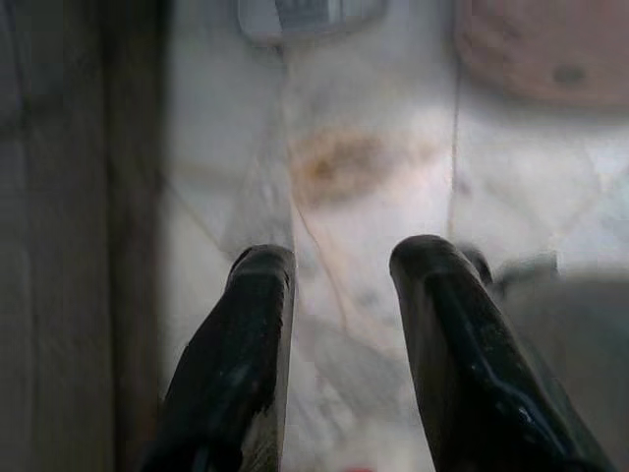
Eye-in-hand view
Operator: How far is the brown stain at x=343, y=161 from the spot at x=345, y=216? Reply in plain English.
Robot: Roughly 3.4 inches.
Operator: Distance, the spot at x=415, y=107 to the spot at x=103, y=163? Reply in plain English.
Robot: Close to 16.9 inches.
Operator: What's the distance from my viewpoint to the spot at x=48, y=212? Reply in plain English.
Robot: I'd say 15.0 inches.
